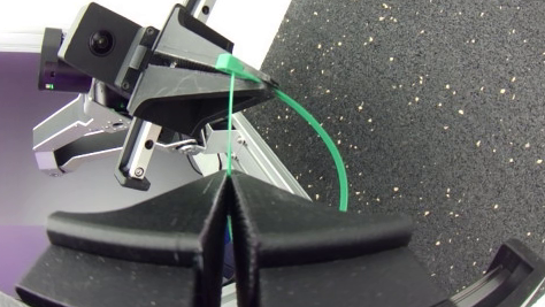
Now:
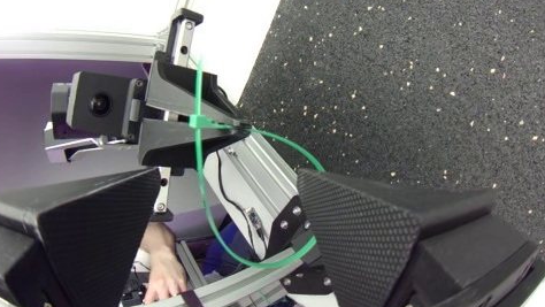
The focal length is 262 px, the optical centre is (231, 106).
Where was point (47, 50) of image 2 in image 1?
hidden
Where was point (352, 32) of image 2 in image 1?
[362, 42]
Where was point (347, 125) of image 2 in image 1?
[353, 137]
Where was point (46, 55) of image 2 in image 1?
hidden
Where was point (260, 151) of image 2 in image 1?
[261, 156]
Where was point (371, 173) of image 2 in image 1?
[374, 186]
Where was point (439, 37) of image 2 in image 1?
[451, 53]
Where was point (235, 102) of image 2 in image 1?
hidden
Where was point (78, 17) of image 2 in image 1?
hidden
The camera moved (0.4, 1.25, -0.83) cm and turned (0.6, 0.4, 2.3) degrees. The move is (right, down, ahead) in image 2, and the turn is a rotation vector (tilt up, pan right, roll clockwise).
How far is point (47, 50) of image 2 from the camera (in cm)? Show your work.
In image 1: hidden, so can't triangulate
Estimated depth ≈ 57.1 cm
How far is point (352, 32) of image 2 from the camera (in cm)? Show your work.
In image 1: (362, 42)
Lens distortion: too large to triangulate
Estimated depth ≈ 32.0 cm
